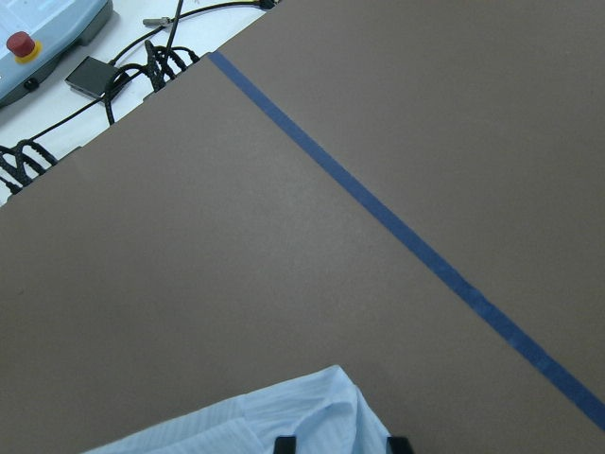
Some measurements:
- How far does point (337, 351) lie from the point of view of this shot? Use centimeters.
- Around 23.9 centimeters.
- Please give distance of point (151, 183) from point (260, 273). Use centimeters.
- It's about 11.3 centimeters.
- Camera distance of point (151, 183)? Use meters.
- About 0.316 meters from the camera.
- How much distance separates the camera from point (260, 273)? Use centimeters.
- About 26.9 centimeters from the camera.
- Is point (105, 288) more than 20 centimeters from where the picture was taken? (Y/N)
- Y
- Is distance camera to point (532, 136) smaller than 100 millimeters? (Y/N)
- N
